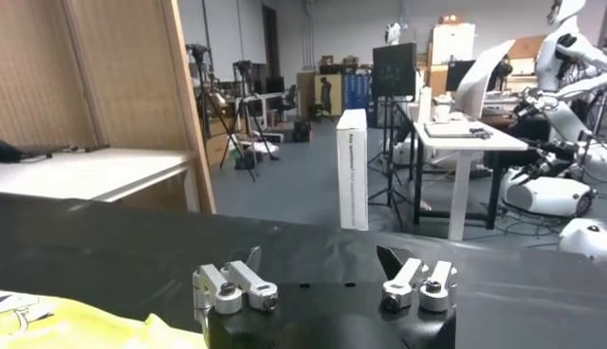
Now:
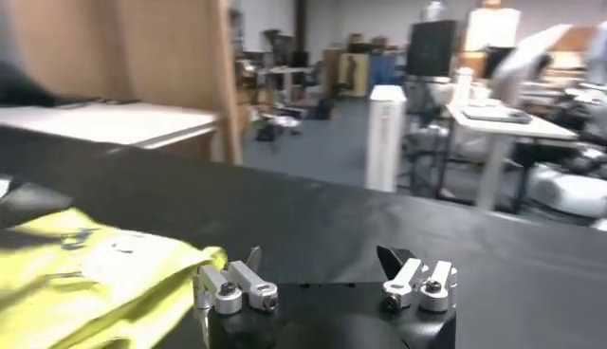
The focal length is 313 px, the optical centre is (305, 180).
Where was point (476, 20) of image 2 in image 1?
[438, 36]
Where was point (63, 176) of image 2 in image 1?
[17, 245]
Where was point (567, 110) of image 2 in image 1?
[527, 116]
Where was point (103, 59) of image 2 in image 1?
[71, 105]
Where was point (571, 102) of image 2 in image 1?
[529, 109]
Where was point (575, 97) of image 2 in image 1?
[532, 104]
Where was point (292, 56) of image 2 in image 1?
[266, 82]
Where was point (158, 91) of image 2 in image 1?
[128, 134]
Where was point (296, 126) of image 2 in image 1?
[275, 152]
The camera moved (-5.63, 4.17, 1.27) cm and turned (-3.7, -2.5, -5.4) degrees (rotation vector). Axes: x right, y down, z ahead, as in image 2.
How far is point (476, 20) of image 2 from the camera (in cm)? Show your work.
Match in image 1: (438, 36)
Lens distortion: small
Without the rotation = (438, 36) rotated by (3.7, 2.5, 5.4) degrees = (474, 22)
Disparity in x = 474 - 476 = -2 px, too small to triangulate
Depth ≈ 556.5 cm
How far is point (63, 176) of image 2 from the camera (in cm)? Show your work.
Match in image 1: (17, 245)
Lens distortion: small
Without the rotation = (17, 245) rotated by (3.7, 2.5, 5.4) degrees = (40, 197)
Disparity in x = 40 - 63 = -23 px
Pixels from centre = 40 - 305 = -265 px
Depth = (focal length × move right - pixels from centre × move ahead) / disparity = (313 × (-5.63) - (-265) × 1.27) / (-23) = (-1762.19 - (-336.55)) / (-23) = -1425.64 / (-23) = 62.0 cm
